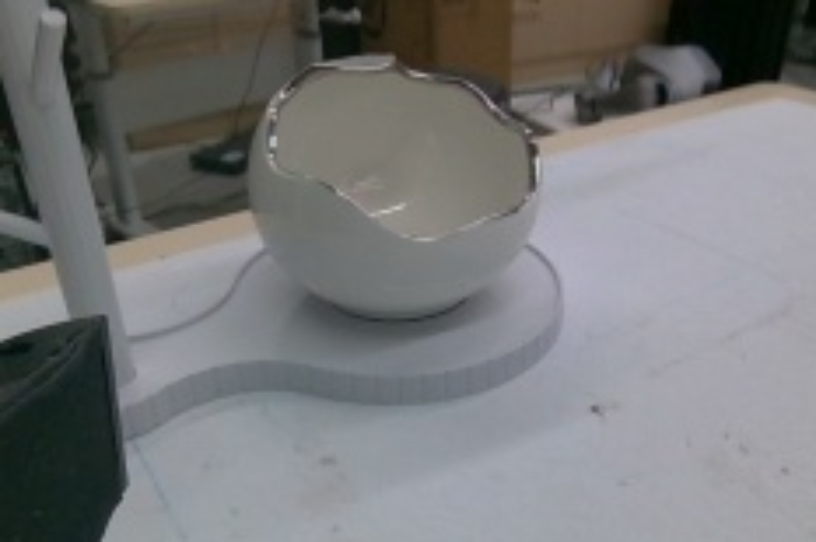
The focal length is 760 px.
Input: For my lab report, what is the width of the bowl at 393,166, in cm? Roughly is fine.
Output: approx. 13cm
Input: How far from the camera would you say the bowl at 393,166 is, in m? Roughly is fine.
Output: approx. 0.40m
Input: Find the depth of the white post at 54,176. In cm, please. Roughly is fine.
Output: approx. 27cm
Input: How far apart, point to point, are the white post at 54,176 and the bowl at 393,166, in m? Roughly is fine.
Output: approx. 0.18m
